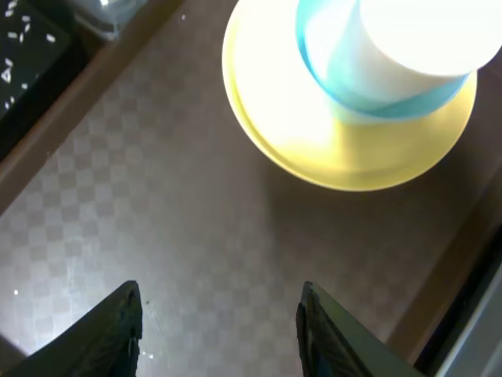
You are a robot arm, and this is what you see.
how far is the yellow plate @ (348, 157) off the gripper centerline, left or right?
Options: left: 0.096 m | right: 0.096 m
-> right: 0.096 m
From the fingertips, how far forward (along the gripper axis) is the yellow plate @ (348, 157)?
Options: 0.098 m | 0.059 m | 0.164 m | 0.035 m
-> 0.164 m
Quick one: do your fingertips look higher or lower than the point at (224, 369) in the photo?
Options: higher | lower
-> higher
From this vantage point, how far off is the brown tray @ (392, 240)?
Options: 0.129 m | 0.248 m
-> 0.248 m
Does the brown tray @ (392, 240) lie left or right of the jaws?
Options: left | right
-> right
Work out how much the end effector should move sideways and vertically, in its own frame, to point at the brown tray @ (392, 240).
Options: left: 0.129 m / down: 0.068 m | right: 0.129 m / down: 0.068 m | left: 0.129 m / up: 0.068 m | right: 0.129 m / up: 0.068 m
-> right: 0.129 m / down: 0.068 m
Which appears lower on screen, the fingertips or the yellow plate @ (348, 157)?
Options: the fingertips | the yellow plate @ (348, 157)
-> the fingertips
